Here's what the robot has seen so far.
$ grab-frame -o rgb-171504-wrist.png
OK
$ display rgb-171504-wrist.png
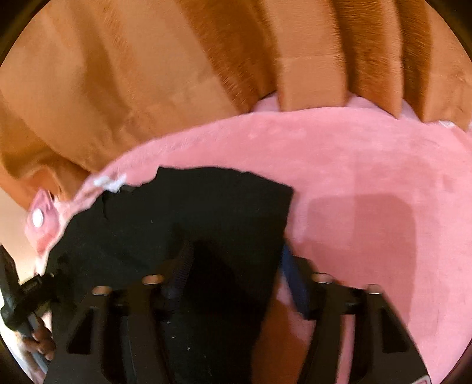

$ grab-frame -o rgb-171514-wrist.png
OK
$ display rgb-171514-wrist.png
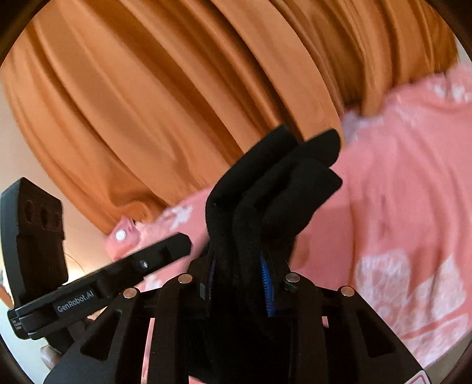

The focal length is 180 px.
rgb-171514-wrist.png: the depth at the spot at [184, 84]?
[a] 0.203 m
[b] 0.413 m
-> b
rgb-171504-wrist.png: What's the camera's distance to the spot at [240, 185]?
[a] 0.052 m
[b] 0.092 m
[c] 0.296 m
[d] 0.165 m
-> d
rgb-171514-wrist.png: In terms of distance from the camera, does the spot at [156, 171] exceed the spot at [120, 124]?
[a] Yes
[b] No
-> a
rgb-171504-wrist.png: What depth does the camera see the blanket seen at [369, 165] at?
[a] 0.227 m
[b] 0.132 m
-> b
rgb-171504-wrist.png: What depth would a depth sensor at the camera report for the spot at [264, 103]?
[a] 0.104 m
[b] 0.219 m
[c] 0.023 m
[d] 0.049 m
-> b
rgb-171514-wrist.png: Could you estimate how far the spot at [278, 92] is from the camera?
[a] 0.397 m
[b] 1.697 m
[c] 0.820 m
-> a
